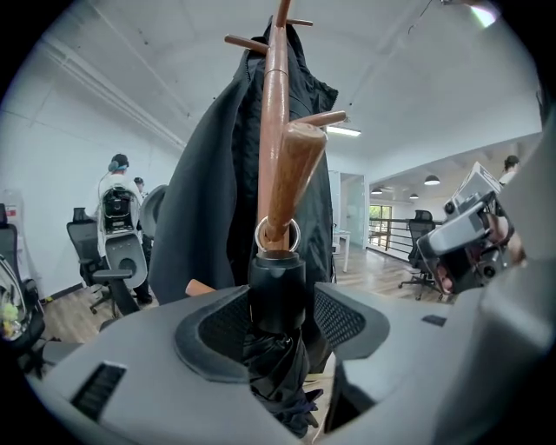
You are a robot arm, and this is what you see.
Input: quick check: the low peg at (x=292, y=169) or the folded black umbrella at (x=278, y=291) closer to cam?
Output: The low peg.
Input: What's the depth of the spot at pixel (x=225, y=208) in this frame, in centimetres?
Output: 16.3 cm.
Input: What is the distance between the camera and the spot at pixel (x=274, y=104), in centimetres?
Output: 12.6 cm.
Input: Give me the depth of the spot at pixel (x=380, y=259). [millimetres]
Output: 2759 mm.
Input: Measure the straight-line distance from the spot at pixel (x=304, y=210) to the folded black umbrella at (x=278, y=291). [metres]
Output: 0.090 m.
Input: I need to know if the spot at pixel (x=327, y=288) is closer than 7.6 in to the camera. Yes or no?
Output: Yes.
